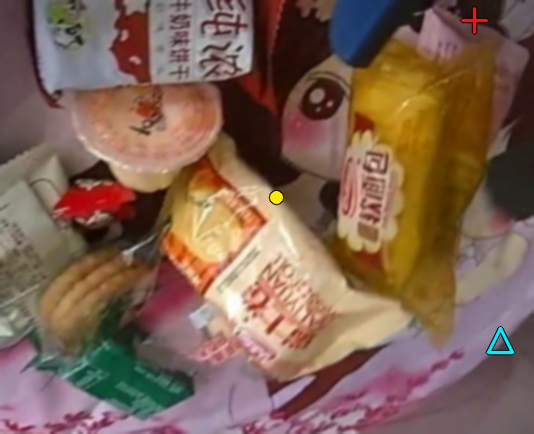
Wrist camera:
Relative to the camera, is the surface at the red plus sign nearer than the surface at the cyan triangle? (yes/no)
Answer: yes
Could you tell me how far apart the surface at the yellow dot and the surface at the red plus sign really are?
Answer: ~11.8 centimetres
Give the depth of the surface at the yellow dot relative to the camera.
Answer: ~18.0 centimetres
